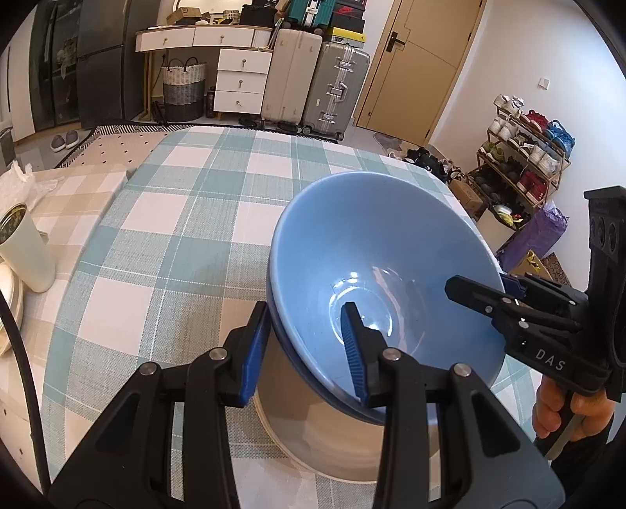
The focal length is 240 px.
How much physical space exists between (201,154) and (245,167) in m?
0.11

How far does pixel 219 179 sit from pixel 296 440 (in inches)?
16.34

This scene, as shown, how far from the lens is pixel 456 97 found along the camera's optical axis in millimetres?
2347

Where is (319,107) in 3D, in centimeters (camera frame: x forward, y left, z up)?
(190.2, -13.0, 122.5)

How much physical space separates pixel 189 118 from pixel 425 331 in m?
2.37

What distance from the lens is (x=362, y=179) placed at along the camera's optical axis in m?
0.20

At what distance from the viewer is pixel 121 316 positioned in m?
0.20

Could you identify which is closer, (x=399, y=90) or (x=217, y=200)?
(x=217, y=200)

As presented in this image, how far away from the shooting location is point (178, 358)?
19.9 centimetres

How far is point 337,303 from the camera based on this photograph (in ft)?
0.67

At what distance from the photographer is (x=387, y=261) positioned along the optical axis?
232 mm

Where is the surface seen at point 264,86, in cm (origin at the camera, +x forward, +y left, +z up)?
(172.0, 35.2, 135.1)

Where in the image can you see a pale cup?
[23,250]

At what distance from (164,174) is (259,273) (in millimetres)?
283

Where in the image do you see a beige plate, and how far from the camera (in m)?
(313, 442), 0.164 m

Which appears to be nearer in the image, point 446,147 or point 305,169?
point 305,169

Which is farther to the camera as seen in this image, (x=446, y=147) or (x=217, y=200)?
(x=446, y=147)

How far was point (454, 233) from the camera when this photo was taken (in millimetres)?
211

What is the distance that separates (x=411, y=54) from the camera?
197.4 cm

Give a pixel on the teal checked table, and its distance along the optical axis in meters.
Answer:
(195, 203), 0.354 meters
